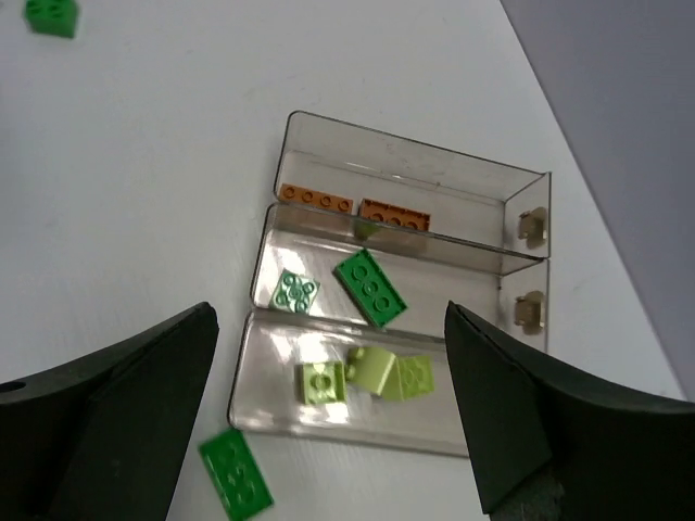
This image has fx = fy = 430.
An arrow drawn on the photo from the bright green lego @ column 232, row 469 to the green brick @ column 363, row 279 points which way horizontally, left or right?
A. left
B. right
B.
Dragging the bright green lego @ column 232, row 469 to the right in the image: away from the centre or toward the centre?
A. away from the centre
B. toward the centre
B.
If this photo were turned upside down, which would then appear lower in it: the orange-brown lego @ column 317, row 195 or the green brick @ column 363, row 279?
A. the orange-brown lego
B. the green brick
A.
